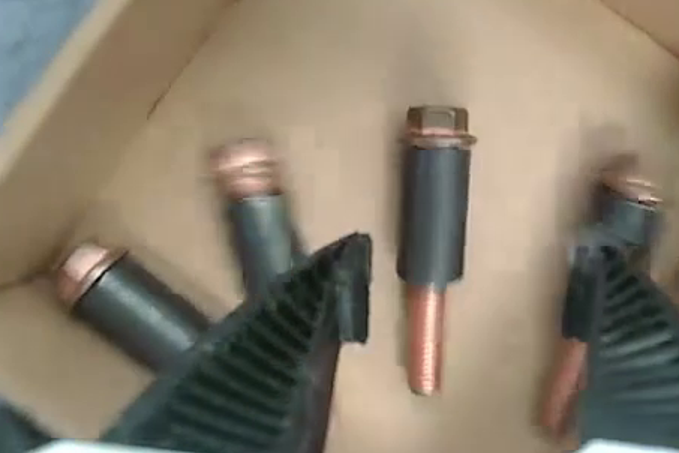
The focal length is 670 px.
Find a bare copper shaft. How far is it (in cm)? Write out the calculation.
Location: (426, 302)
Endpoints: (425, 287), (425, 395)
Apparent size = 395 - 287 = 108 px
Real size ≈ 2.8 cm
Depth = focal length · real size / apparent size = 670 · 2.8 / 108 = 17.4 cm
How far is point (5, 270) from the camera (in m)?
0.159
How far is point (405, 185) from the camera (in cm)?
17.4
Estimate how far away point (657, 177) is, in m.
0.190
